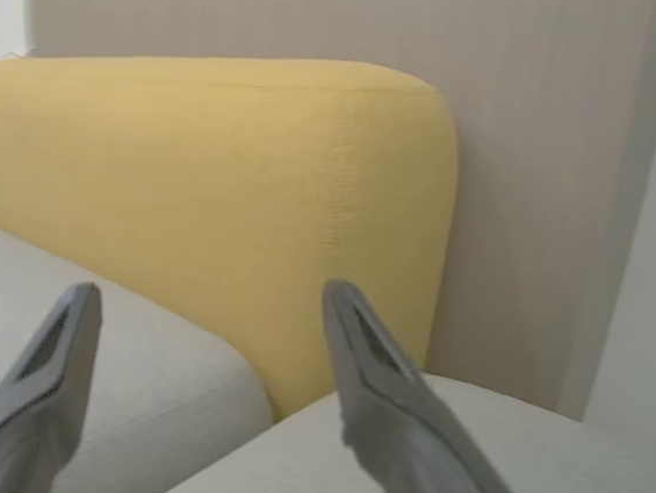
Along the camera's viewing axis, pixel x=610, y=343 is 41 in out.
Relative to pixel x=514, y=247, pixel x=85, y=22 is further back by 20 in.
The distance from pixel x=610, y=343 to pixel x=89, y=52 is 51 in.
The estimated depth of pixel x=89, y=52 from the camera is 54 in.
